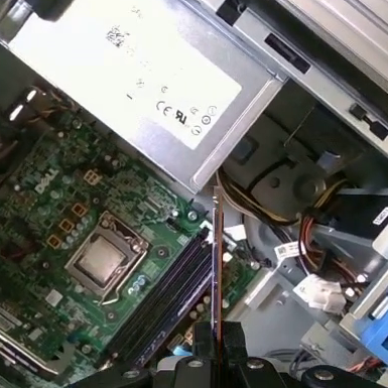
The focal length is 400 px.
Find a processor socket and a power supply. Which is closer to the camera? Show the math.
Processor socket: at (105, 261), depth ≈ 35.8 cm
Power supply: at (155, 81), depth ≈ 21.3 cm
Comparison: 21.3 < 35.8
Closer: power supply
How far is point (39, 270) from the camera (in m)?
0.364
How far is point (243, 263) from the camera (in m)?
0.364
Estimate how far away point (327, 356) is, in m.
0.325
